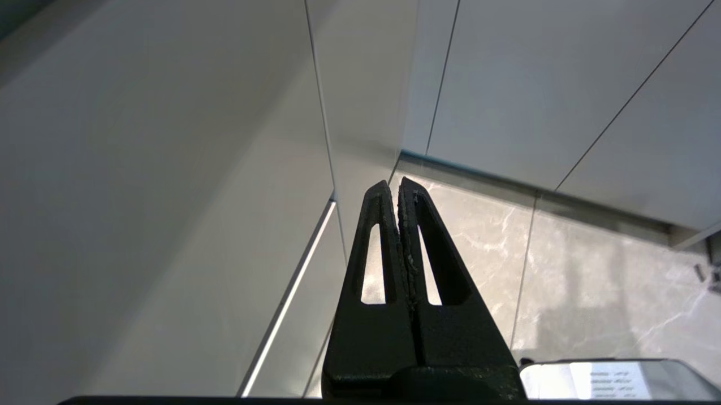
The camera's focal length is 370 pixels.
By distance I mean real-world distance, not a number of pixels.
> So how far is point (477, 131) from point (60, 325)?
76 centimeters
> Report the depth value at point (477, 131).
78 centimeters
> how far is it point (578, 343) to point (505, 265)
21 centimeters
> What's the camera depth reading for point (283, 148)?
29 centimeters
